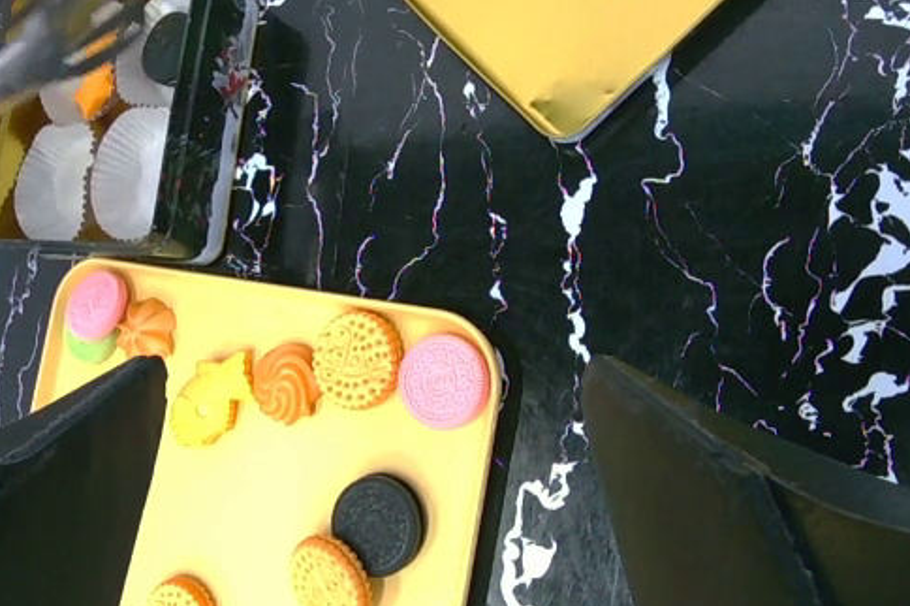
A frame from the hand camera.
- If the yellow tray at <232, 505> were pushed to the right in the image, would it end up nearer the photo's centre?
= yes
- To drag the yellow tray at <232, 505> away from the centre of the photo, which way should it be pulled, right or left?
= left
